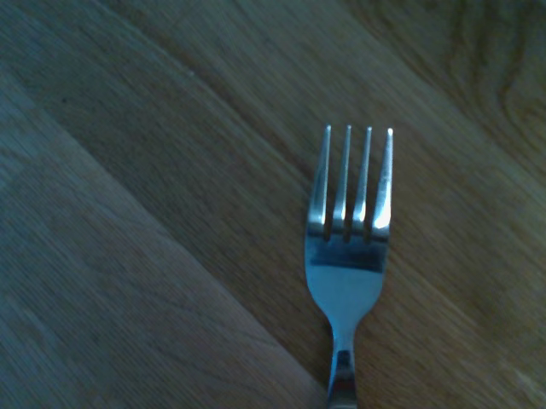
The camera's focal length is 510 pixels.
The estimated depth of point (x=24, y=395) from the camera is 175 millimeters.
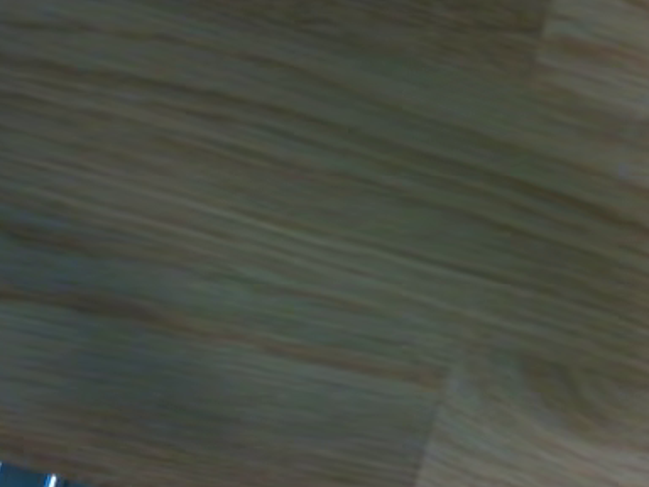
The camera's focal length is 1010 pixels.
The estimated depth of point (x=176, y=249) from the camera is 224 millimeters.
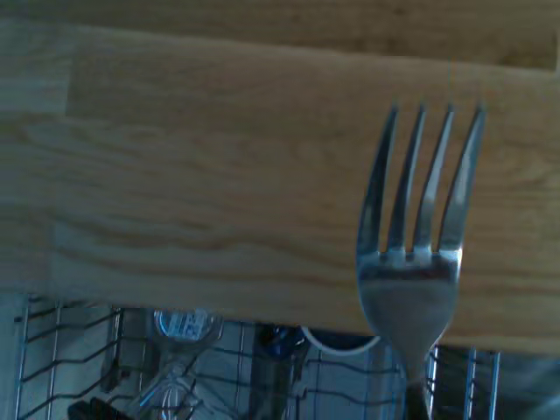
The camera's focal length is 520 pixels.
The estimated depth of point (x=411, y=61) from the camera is 279 millimeters.
